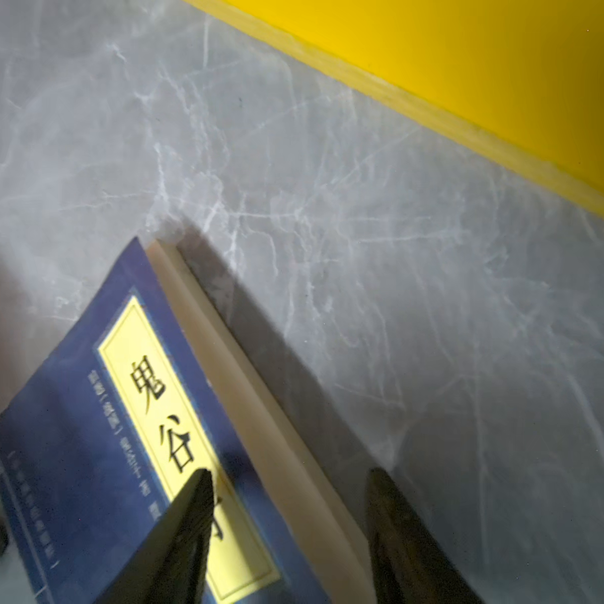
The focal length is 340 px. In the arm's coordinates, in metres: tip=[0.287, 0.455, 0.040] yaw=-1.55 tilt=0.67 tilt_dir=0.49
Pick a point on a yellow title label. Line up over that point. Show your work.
Yellow title label: at (240, 571)
Where the gripper would land: (285, 485)
Gap right in the picture ≈ -0.016 m
Gap up in the picture ≈ -0.026 m
Picture right, in the arm's axes = (cos(yaw), sin(yaw)) = (cos(-1.55), sin(-1.55)) = (0.021, -1.000)
Picture up, in the arm's axes = (-sin(yaw), cos(yaw)) = (1.000, 0.021)
Move = gap right × picture right + gap up × picture up = -0.016 × (0.021, -1.000) + (-0.026) × (1.000, 0.021) = (-0.026, 0.015) m
Target = tip + move = (0.287, 0.455) + (-0.026, 0.015) = (0.261, 0.470) m
Length of the move = √((-0.026)² + 0.015²) = 0.030 m
Already lined up (within 0.02 m)? 0.030 ≥ 0.02, so no
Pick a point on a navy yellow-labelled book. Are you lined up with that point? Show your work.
Navy yellow-labelled book: at (146, 401)
Where the gripper would land: (285, 485)
Gap right in the picture ≈ -0.054 m
Gap up in the picture ≈ 0.017 m
Picture right, in the arm's axes = (cos(yaw), sin(yaw)) = (cos(-1.55), sin(-1.55)) = (0.021, -1.000)
Picture up, in the arm's axes = (-sin(yaw), cos(yaw)) = (1.000, 0.021)
Move = gap right × picture right + gap up × picture up = -0.054 × (0.021, -1.000) + 0.017 × (1.000, 0.021) = (0.016, 0.054) m
Target = tip + move = (0.287, 0.455) + (0.016, 0.054) = (0.303, 0.509) m
Length of the move = √(0.016² + 0.054²) = 0.056 m
Lined up (within 0.02 m)? 0.056 ≥ 0.02, so no
